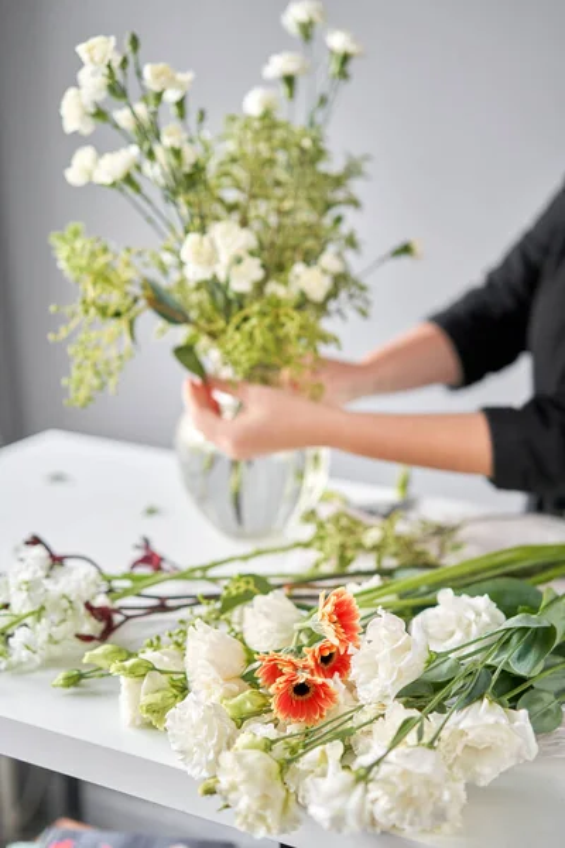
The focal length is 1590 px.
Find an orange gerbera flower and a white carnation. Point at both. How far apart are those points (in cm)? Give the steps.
Orange gerbera flower: pixel (302, 697), depth ≈ 110.6 cm
White carnation: pixel (486, 741), depth ≈ 108.2 cm
Gap across the image ≈ 12.7 cm
Depth gap = 110.6 − 108.2 = 2.4 cm
Straight-line distance = √(gap across the image² + depth gap²) = √(12.7² + 2.4²) = 12.9 cm
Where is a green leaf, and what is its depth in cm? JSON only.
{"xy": [507, 594], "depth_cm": 132.2}
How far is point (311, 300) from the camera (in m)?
1.719
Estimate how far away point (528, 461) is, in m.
1.804
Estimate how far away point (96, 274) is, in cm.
160.4
